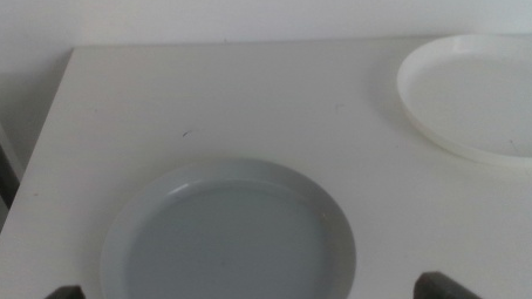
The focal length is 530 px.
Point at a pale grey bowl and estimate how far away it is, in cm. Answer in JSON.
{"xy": [229, 262], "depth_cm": 41.1}
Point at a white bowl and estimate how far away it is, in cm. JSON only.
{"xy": [503, 97], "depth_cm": 53.3}
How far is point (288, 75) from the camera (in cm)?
57.2
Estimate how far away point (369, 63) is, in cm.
58.1
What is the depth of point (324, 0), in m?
0.571
